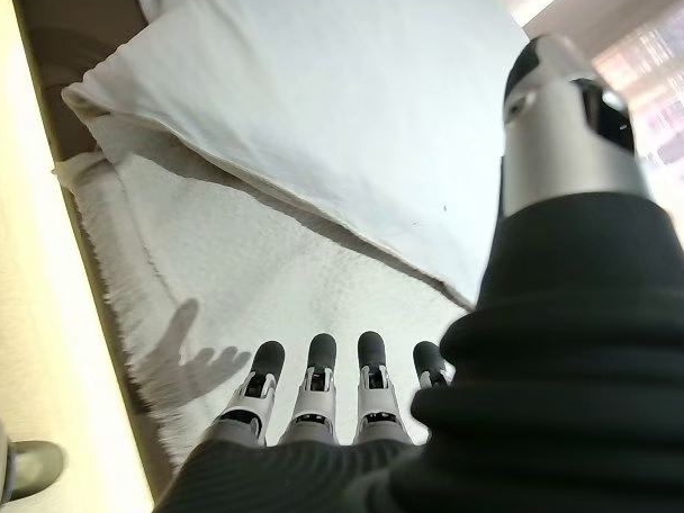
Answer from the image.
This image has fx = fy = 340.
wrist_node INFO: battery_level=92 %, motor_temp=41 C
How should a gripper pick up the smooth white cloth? Pinch an edge gently and lift slowly
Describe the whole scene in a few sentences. A robotic hand with black fingertips and silvery-grey finger segments reaches over pale, layered fabric. A smooth white cloth lies on top of a fuzzier off-white one with a frayed edge, and the hand casts a shadow on it. A bright yellowish strip runs down the left side, and a blurry bright area is at the upper right.
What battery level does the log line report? 92 %
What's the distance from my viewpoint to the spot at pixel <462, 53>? Along the camera's viewing axis, the spot at pixel <462, 53> is 0.569 m out.
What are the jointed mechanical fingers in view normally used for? Gripping and holding things
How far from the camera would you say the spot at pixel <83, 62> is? The spot at pixel <83, 62> is at a depth of 0.474 m.
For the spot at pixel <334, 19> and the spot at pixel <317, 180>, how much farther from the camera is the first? The offset in depth of the spot at pixel <334, 19> relative to the spot at pixel <317, 180> is 0.063 m.
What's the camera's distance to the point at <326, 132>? Along the camera's viewing axis, the point at <326, 132> is 0.363 m out.
